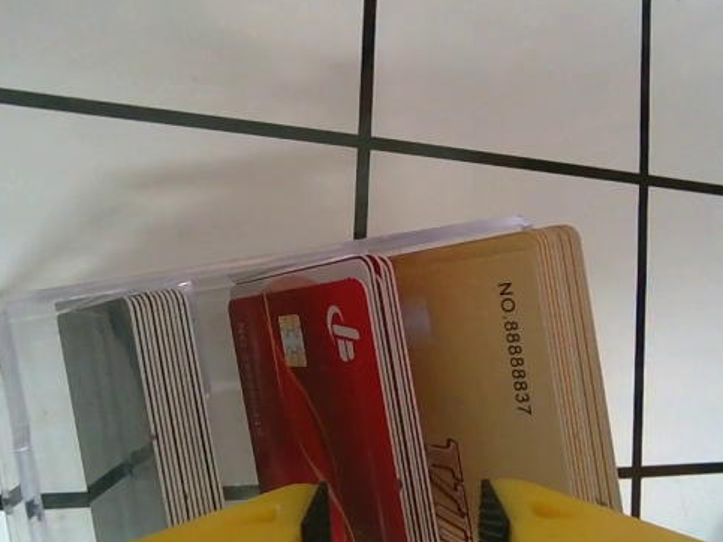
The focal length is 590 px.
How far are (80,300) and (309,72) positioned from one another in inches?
3.45

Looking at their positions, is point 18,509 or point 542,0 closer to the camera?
point 18,509

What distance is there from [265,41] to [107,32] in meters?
0.041

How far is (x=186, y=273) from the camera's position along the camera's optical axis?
160 mm

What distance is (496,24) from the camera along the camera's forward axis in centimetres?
18.9

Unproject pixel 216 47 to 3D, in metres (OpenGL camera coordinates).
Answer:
(-0.040, 0.061, -0.166)

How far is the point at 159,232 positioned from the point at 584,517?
0.413 feet

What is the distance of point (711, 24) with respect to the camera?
8.36 inches

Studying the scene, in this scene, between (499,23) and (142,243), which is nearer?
(142,243)

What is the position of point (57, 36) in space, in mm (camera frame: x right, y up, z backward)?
(-77, 60, -156)

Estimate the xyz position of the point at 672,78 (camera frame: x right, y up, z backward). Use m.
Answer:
(0.111, 0.068, -0.206)

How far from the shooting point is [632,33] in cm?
20.3

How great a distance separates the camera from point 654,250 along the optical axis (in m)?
0.199

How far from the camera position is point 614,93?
0.653 ft

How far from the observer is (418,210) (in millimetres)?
178

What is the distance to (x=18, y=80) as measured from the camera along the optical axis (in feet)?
0.502

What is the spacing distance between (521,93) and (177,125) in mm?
106

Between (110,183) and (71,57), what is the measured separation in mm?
33

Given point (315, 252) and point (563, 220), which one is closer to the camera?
point (315, 252)

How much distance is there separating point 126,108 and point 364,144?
6.5cm

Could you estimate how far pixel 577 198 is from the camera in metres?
0.193
